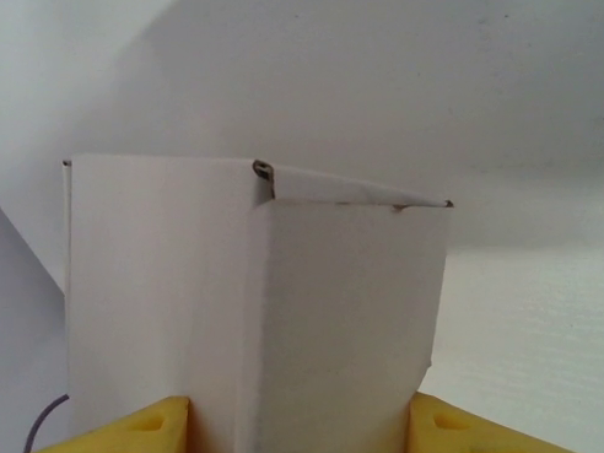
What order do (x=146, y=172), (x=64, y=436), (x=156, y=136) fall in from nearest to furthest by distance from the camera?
(x=146, y=172)
(x=156, y=136)
(x=64, y=436)

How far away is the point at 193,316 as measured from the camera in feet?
0.261

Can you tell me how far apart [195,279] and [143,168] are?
0.028m

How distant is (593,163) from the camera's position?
0.100 meters

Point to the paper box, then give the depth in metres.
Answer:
[264,336], 0.064 metres

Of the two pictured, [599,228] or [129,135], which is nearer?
[599,228]

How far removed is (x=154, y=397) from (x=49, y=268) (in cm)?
64.7

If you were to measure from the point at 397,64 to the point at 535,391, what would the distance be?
10.6 cm

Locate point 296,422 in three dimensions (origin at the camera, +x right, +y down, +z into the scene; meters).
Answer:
(-0.001, 0.028, 0.068)

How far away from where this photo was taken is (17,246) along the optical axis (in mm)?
683

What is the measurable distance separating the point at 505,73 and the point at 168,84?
0.134 m

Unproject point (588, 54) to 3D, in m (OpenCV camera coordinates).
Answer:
(0.054, -0.032, 0.091)

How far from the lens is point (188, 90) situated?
0.186 m

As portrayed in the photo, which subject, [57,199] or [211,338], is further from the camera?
[57,199]

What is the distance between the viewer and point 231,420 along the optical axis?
6.9 cm

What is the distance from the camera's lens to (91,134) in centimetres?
27.8

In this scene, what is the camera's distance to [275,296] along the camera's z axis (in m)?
0.064

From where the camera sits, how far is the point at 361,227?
71mm
